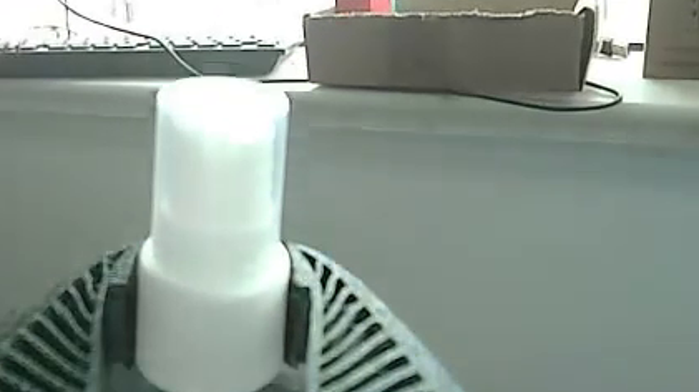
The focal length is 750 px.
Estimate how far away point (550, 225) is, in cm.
51.0
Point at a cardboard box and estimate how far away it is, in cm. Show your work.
Pixel: (512, 42)
Endpoints: (306, 47), (593, 38)
Apparent size = √((593 - 306)² + (47 - 38)²) = 287 px
Physical size ≈ 17.7 cm
Depth = focal length × physical size / apparent size = 750 × 17.7 / 287 = 46.3 cm
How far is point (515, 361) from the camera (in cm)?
54.7
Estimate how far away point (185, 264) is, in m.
0.113
